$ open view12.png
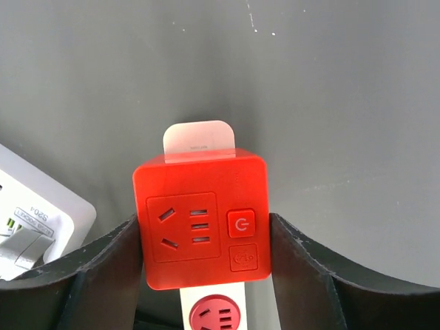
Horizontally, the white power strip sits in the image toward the left.
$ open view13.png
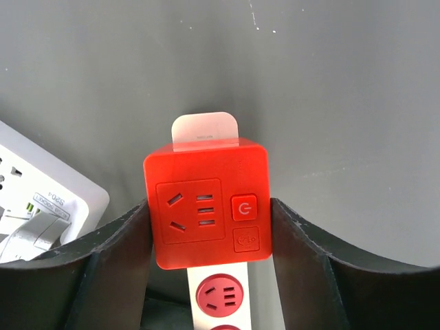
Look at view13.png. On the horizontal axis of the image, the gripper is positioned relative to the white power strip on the right.
